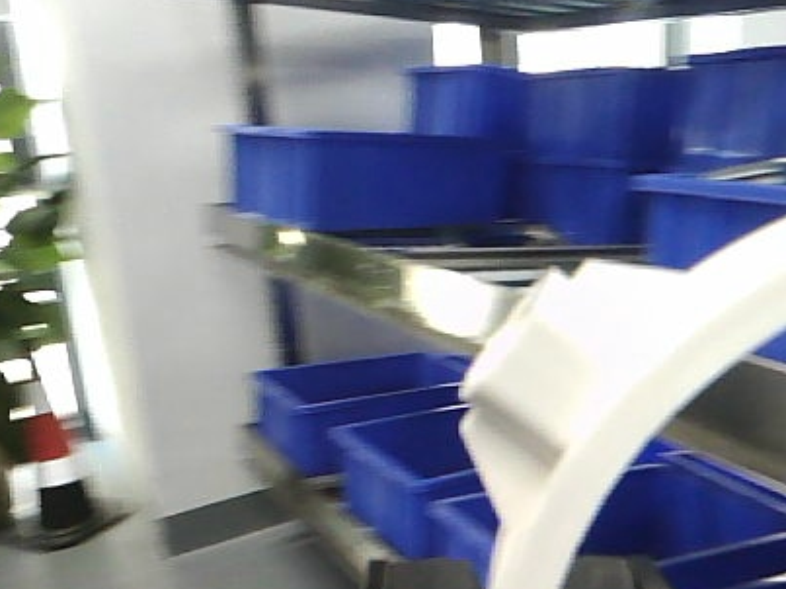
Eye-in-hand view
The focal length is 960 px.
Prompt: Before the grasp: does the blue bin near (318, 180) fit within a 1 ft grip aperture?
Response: Yes.

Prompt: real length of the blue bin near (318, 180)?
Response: About 1.8 ft.

